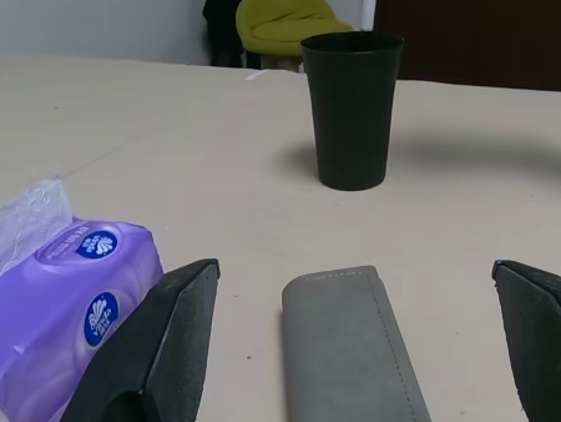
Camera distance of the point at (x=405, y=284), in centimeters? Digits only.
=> 30.8
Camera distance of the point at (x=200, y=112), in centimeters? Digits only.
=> 65.7
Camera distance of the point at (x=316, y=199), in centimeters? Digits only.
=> 42.2
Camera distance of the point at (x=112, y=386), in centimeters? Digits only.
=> 7.9
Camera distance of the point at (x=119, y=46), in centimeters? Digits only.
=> 190.9
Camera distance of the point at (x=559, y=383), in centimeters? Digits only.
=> 8.6
